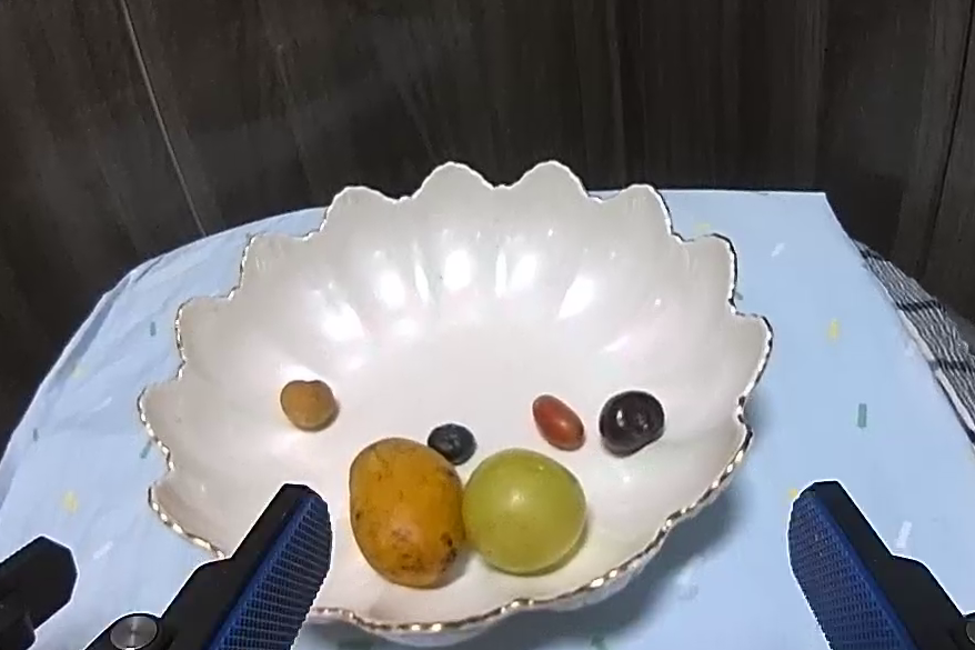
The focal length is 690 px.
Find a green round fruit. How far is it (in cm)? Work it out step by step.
Pixel: (524, 511)
Edge pixels: (525, 449), (525, 576)
Span in the image = 576 - 449 = 127 px
Physical span ≈ 4.9 cm
Distance from the camera = focal length * physical span / span in the image = 690 * 4.9 / 127 = 26.6 cm
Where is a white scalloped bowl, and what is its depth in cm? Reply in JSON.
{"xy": [461, 217], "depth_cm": 40.0}
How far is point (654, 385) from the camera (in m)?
0.328
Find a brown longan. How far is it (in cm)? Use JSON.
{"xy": [308, 402], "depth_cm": 32.2}
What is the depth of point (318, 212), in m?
0.519
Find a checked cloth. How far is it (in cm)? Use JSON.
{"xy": [938, 339], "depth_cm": 34.5}
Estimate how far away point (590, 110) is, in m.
0.699
